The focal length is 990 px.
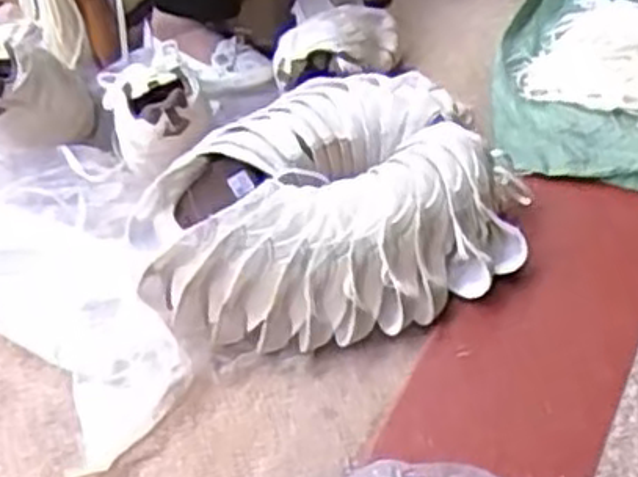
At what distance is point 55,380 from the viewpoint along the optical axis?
3.862 ft

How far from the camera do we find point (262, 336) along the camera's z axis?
114.3 centimetres

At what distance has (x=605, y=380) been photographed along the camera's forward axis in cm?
105.5

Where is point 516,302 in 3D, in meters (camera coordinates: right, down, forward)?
(0.231, 0.074, 1.136)

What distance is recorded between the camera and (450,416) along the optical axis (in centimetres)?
105.8

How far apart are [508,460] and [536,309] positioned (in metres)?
0.196

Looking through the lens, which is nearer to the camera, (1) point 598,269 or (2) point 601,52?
(1) point 598,269

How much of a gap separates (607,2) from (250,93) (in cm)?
58.5

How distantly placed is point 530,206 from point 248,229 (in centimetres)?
35.7

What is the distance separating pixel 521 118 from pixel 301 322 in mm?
451

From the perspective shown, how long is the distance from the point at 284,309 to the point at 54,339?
0.913 feet

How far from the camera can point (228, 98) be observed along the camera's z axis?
163.3cm

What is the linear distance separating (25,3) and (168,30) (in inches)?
13.19

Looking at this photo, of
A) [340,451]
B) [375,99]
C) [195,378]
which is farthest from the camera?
[375,99]

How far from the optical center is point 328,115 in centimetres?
133.0

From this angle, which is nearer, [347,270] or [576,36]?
[347,270]

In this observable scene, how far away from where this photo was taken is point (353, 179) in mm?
1191

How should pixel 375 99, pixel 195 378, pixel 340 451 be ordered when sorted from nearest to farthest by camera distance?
pixel 340 451 → pixel 195 378 → pixel 375 99

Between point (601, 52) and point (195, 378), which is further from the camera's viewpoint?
point (601, 52)

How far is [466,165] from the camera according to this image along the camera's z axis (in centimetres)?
115.7

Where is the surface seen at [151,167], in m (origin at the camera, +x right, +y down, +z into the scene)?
(-0.231, -0.100, 1.407)

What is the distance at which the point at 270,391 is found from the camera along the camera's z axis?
1122mm

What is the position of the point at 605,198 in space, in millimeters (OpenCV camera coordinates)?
(368, -51, 1235)
